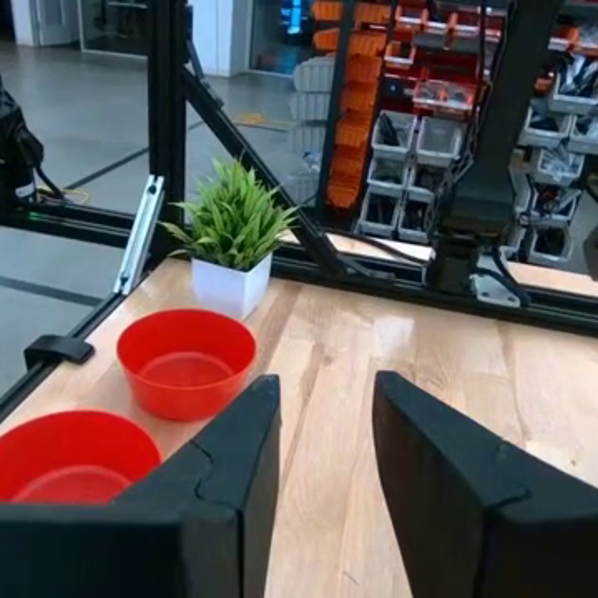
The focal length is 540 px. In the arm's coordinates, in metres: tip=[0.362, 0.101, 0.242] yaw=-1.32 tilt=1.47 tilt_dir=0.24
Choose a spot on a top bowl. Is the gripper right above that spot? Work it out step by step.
Top bowl: at (188, 348)
Where the gripper would land: below the image
Offset right in the image ≈ -0.073 m
Offset up in the image ≈ 0.356 m
Image right, in the arm's axes = (cos(yaw), sin(yaw)) = (cos(-1.32), sin(-1.32)) = (0.248, -0.969)
Image up, in the arm's axes = (-sin(yaw), cos(yaw)) = (0.969, 0.248)
Move = offset right × image right + offset up × image up = -0.073 × (0.248, -0.969) + 0.356 × (0.969, 0.248) = (0.327, 0.159) m
Target = tip + move = (0.362, 0.101) + (0.327, 0.159) = (0.689, 0.260) m
Distance to move = √(0.327² + 0.159²) = 0.364 m
Lined up (within 0.02 m)? 0.364 ≥ 0.02, so no
